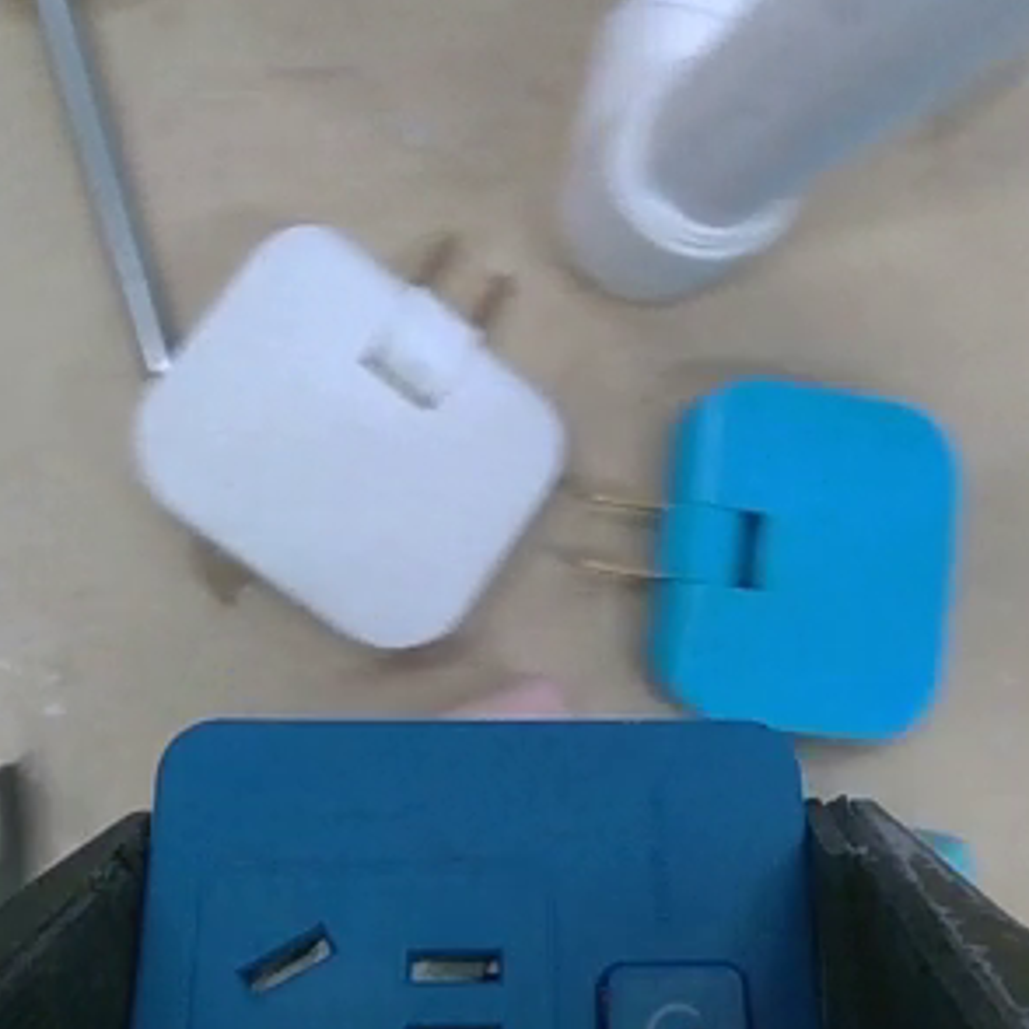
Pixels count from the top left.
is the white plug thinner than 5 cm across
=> nope
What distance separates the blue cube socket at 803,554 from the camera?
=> about 28.0 cm
